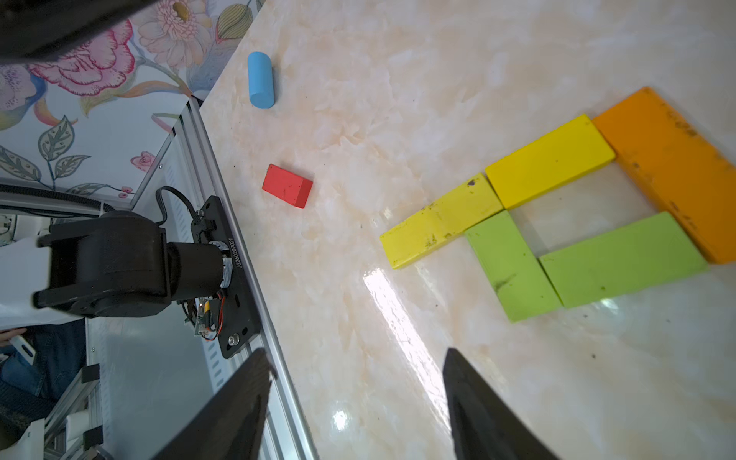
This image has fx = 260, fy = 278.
Q1. The blue cylinder vs the red block, which is nearer the lens? Answer in a sentence.
A1. The red block is closer.

Q2. How long is the long yellow bar at [471, 203] from one end to the other in mm? Answer in a sentence.
A2. I'd put the long yellow bar at [471, 203] at 88 millimetres.

Q3. Is the red block more than 45 millimetres in width?
A3. No.

Q4. Check whether the long yellow bar at [471, 203] measures more than 10 millimetres from side to side.
A4. Yes.

